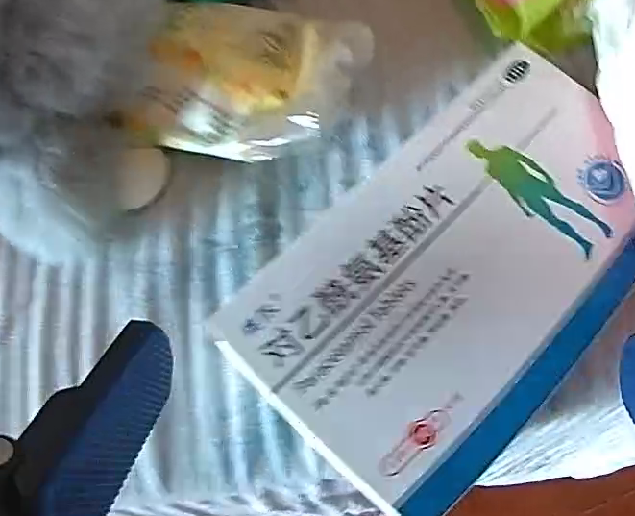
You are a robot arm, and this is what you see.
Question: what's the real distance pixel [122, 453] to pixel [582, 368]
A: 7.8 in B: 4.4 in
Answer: B

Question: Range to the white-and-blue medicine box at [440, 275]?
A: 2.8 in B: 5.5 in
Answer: B

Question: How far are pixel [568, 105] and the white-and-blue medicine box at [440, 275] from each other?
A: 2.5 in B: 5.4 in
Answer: A

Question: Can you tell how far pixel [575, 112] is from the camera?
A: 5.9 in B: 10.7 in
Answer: A

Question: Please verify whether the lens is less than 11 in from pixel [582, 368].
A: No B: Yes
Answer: B

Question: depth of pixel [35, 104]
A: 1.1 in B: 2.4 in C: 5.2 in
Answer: C

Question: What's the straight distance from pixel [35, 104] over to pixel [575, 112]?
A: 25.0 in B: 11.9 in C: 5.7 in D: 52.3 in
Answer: C

